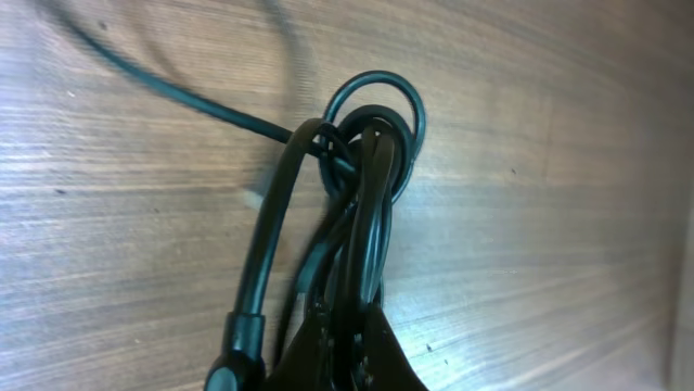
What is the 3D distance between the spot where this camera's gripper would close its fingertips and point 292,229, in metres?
0.158

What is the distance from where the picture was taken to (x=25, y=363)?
18.1cm

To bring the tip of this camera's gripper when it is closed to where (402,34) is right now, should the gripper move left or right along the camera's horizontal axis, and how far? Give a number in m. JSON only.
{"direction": "right", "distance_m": 0.045}

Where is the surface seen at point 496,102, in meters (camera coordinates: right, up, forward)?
(0.145, 0.092, 0.343)

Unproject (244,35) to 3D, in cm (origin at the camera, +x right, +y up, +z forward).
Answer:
(-6.5, 10.1, 21.9)

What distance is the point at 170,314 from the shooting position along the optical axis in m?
0.213

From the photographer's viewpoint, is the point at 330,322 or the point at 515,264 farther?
the point at 515,264

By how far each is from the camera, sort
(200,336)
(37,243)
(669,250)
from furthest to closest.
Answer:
(669,250), (200,336), (37,243)

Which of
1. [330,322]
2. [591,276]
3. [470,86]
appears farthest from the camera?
[591,276]

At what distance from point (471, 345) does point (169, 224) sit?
311 millimetres

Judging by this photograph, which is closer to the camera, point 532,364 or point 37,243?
point 37,243

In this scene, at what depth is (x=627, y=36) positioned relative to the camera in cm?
46.1

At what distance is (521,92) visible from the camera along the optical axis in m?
0.361

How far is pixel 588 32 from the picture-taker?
0.413 m

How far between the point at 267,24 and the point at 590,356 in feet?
1.945

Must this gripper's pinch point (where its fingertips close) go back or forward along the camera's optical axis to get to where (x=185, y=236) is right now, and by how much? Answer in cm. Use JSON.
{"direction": "forward", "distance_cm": 11.8}

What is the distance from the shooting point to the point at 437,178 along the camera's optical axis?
1.030ft

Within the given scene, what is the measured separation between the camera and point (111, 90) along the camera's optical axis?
187 mm

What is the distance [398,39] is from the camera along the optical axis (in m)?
0.278

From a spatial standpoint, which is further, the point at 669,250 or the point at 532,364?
the point at 669,250

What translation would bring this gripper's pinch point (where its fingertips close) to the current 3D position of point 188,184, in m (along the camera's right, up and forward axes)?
(-0.095, 0.041, 0.116)

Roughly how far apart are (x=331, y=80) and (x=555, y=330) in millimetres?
422

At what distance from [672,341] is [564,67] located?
24.39 inches

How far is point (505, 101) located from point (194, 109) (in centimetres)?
29.0

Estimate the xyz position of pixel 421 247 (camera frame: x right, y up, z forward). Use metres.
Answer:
(0.065, -0.045, 0.312)

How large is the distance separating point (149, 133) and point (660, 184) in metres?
0.718

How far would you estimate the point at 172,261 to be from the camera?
211 mm
